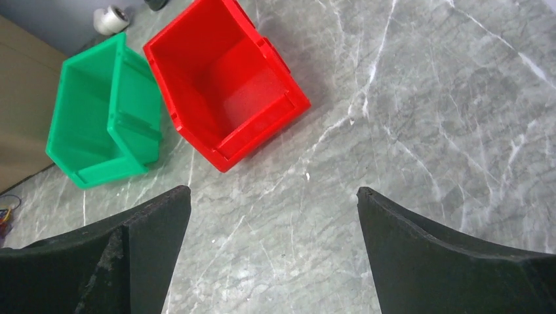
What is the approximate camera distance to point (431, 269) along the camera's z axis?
74mm

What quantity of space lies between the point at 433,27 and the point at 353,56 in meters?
0.083

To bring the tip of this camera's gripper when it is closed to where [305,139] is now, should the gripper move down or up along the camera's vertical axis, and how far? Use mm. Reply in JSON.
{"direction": "up", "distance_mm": 36}

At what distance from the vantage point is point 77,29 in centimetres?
52.6

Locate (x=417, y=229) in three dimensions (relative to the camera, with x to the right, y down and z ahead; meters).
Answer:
(0.041, 0.022, 0.086)

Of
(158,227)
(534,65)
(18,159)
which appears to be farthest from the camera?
(18,159)

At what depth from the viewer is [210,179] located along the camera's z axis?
0.344m

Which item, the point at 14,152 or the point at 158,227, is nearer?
the point at 158,227

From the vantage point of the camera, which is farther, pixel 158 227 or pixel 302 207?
pixel 302 207

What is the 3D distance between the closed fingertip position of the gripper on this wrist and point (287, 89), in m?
0.150

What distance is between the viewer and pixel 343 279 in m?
0.256

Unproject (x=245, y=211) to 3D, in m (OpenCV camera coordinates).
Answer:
(-0.041, 0.062, 0.313)

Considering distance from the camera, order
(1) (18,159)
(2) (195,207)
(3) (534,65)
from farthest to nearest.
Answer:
1. (1) (18,159)
2. (2) (195,207)
3. (3) (534,65)

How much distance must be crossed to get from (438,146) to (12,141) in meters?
0.530

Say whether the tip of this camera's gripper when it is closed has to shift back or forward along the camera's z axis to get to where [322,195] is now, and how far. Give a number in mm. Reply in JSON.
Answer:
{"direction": "forward", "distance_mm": 135}

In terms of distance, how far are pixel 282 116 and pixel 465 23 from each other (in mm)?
202

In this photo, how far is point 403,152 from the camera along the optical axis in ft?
0.874

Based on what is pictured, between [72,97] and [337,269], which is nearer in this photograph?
[337,269]

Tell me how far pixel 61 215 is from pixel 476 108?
563 millimetres

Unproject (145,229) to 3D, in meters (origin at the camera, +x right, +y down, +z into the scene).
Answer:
(-0.049, 0.026, 0.100)

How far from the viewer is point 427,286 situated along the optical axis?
76 millimetres

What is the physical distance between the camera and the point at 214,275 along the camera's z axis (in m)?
0.306

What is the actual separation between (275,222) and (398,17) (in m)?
0.259

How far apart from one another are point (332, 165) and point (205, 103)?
19.6 cm

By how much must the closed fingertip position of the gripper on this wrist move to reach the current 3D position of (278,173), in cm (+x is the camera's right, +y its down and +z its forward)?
(0.0, 0.0, 16.2)

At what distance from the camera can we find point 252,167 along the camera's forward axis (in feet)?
1.069

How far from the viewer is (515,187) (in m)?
0.225
